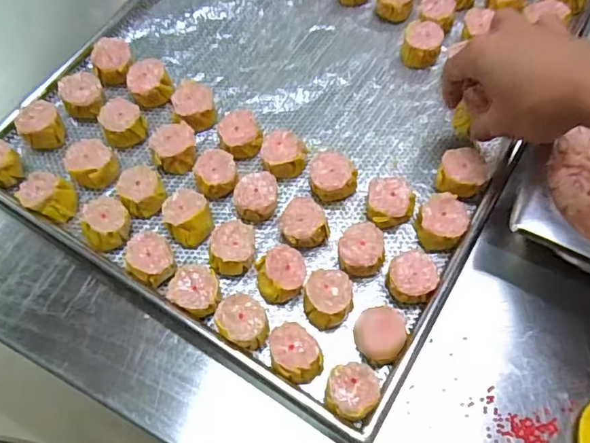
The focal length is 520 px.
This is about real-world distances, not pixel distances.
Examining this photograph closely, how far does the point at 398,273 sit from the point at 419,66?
0.23 metres

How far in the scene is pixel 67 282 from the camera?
16.68 inches

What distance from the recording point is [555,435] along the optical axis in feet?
1.20

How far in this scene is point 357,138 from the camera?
47.8 cm

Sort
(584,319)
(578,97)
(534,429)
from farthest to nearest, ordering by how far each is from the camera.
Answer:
(584,319) → (534,429) → (578,97)

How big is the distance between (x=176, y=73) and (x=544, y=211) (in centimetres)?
35.8

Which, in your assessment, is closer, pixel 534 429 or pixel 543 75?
pixel 543 75

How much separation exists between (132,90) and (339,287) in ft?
0.88

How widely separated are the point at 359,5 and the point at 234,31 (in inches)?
5.38

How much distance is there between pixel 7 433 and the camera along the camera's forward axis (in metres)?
1.27

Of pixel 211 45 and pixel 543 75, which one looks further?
pixel 211 45

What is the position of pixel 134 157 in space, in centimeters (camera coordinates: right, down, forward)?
(-15.0, -6.0, 47.5)

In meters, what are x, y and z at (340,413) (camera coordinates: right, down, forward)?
(0.030, 0.129, 0.348)

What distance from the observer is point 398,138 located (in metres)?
0.48

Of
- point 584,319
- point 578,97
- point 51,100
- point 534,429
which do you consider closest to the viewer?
point 578,97

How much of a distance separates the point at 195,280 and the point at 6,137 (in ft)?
0.78

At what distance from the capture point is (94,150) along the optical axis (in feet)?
1.46

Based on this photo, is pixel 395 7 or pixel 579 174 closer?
pixel 579 174

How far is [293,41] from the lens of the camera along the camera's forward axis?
0.54 meters

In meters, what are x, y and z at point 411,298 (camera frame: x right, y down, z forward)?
(0.088, 0.058, 0.392)

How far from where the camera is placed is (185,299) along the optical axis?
0.39 meters

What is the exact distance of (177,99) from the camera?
47.1 centimetres

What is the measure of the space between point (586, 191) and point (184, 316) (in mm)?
326
